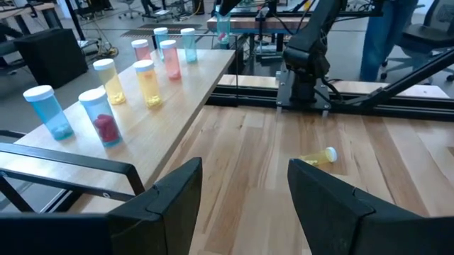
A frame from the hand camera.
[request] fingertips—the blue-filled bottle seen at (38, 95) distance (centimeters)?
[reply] 25.5
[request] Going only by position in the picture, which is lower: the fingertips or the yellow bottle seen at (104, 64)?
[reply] the fingertips
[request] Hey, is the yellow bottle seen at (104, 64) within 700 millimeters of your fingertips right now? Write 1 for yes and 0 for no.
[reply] 1
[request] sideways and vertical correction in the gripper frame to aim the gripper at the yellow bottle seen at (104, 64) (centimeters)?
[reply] 17.7 to the left, then 3.2 up
